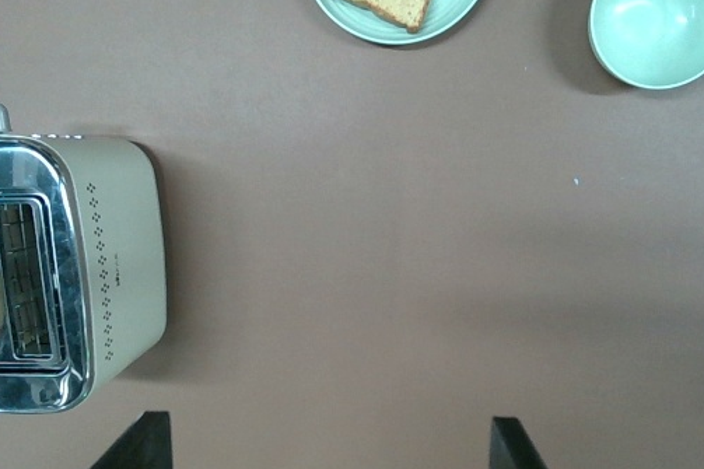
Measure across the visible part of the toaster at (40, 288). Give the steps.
Real size ≈ 25.7 cm
Endpoints: (33, 135), (47, 412)
Size in the image = √((47 − 33)² + (412 − 135)²) = 277 px
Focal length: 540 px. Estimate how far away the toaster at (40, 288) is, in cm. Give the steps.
Depth = focal length × real size ÷ size in the image = 540 × 25.7 ÷ 277 = 50.1 cm
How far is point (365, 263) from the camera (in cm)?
62.4
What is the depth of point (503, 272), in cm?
61.3
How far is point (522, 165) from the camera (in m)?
0.591
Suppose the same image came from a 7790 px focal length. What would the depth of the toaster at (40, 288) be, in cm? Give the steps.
Depth = focal length × real size ÷ size in the image = 7790 × 25.7 ÷ 277 = 722.8 cm
